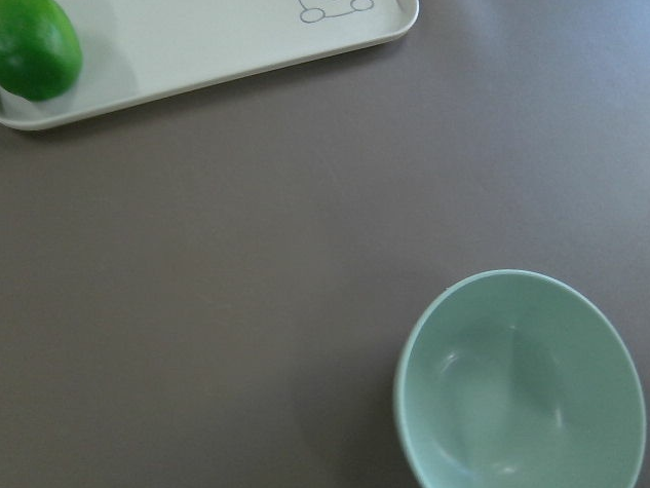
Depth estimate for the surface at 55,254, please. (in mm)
The camera sees the surface at 55,254 at a depth of 276 millimeters.
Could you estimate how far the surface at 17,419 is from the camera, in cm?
The z-distance from the camera to the surface at 17,419 is 24.9 centimeters.
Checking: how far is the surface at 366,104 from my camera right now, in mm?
The camera is separated from the surface at 366,104 by 339 millimeters.
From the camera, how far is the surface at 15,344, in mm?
The surface at 15,344 has a depth from the camera of 259 millimeters.
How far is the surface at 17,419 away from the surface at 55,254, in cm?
In the real scene, the surface at 17,419 and the surface at 55,254 are separated by 9.1 centimeters, point to point.
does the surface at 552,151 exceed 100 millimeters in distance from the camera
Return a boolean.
true
